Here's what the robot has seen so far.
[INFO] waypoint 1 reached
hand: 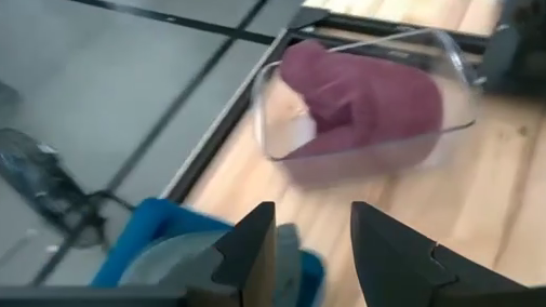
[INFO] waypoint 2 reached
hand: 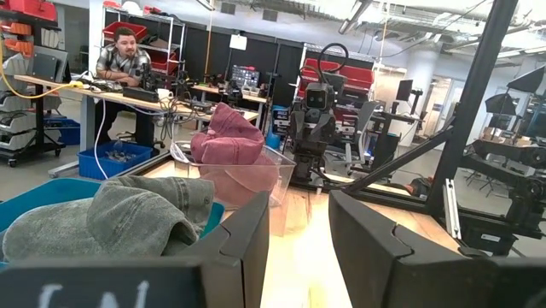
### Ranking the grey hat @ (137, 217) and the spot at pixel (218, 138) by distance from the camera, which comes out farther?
spot at pixel (218, 138)

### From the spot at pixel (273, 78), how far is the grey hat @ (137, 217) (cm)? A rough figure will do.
396

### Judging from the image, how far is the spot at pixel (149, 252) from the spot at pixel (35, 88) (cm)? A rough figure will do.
279

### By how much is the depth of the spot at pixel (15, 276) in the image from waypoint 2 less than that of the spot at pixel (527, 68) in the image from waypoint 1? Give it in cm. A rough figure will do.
40

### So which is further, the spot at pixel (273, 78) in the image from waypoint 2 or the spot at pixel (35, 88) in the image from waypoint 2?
spot at pixel (273, 78) in the image from waypoint 2

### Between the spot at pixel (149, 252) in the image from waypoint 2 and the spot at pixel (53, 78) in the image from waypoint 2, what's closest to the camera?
spot at pixel (149, 252) in the image from waypoint 2

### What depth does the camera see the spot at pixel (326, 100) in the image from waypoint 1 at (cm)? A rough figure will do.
38

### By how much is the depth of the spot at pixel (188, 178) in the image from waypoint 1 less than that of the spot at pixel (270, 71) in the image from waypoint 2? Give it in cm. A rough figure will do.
364

